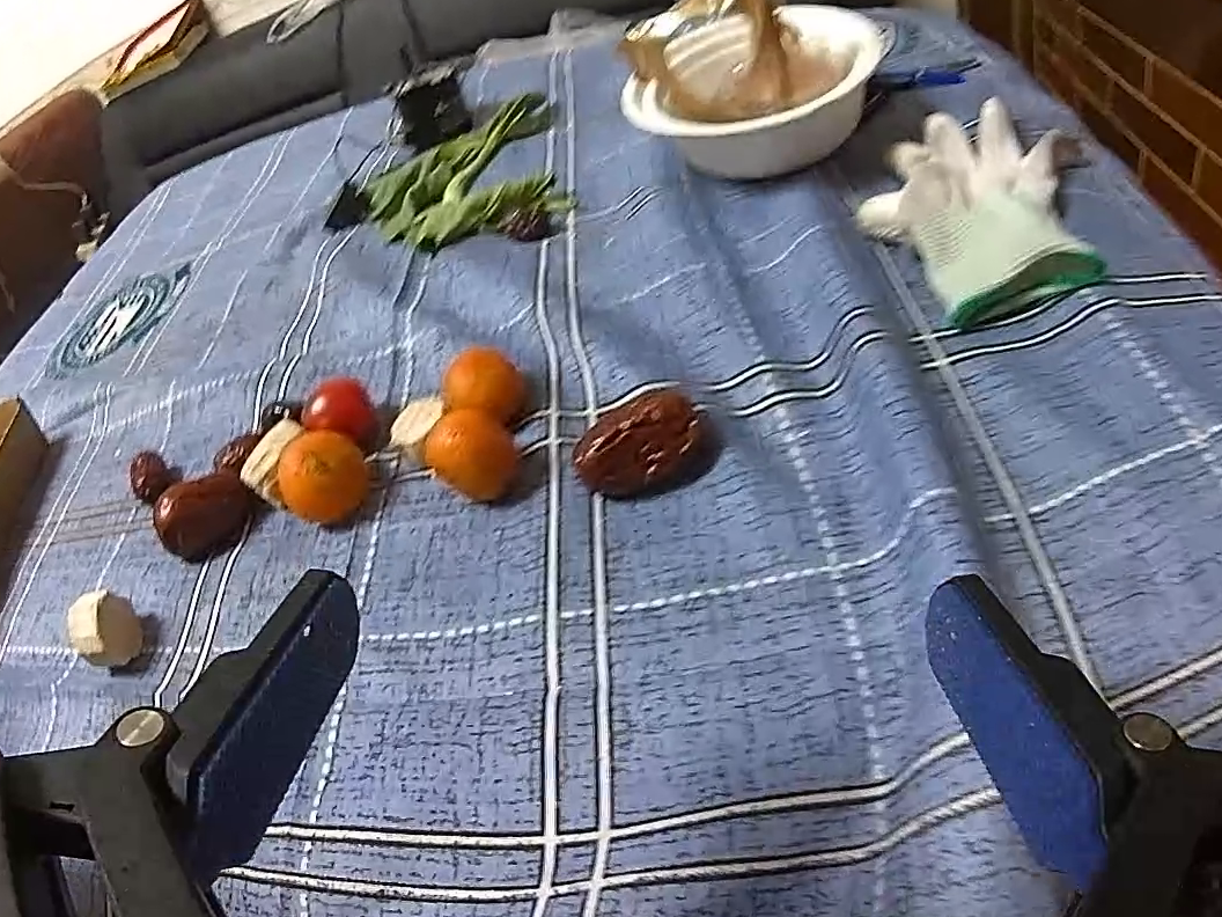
Say which is nearer to the lens: the blue checked cloth or the tomato @ (339,403). Answer in a sentence. Of the blue checked cloth and the tomato @ (339,403), nearest the camera position is the blue checked cloth.
Say which is nearer to the lens: the white bowl or the wrinkled date @ (648,445). Answer in a sentence. Of the white bowl and the wrinkled date @ (648,445), nearest the camera position is the wrinkled date.
Quick check: width of the wrinkled date @ (648,445)? (in m) Answer in a sentence. The width across the wrinkled date @ (648,445) works out to 0.031 m.
